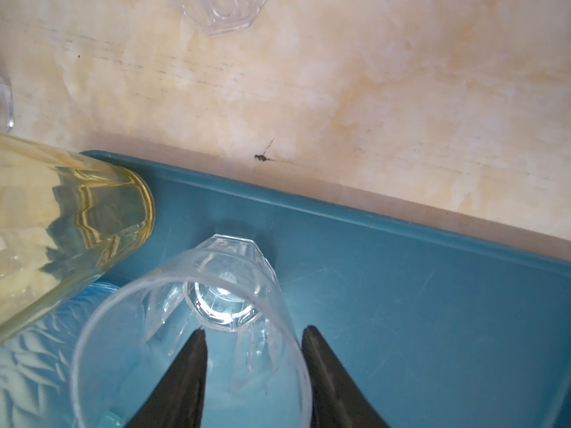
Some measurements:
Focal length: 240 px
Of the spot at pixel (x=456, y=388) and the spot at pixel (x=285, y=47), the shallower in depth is the spot at pixel (x=285, y=47).
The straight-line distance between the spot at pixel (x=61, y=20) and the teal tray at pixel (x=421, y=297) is 300 millimeters.
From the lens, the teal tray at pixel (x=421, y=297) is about 180 millimeters away.
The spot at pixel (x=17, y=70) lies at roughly 140 millimeters from the camera.
